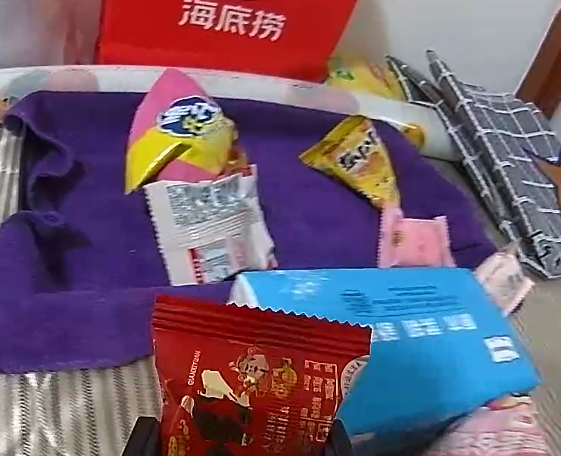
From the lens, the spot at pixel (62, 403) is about 18.4 centimeters away.
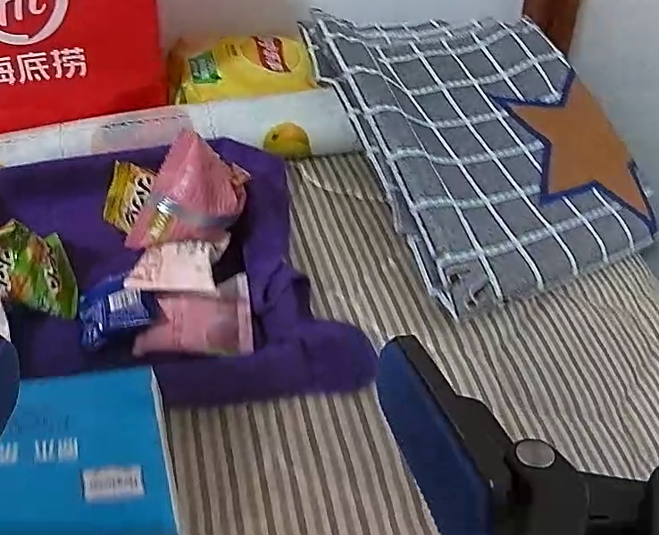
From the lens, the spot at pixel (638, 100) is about 53.4 centimeters away.
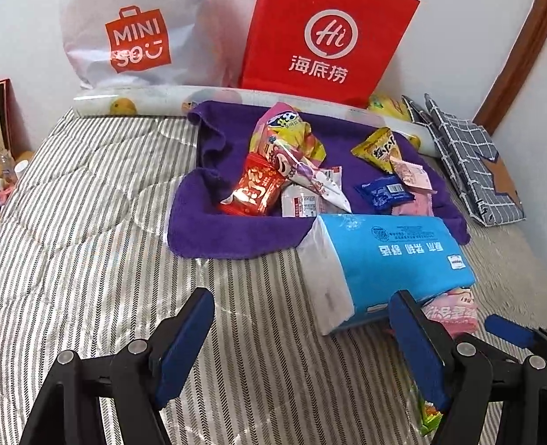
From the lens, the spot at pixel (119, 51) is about 28.0 centimeters away.
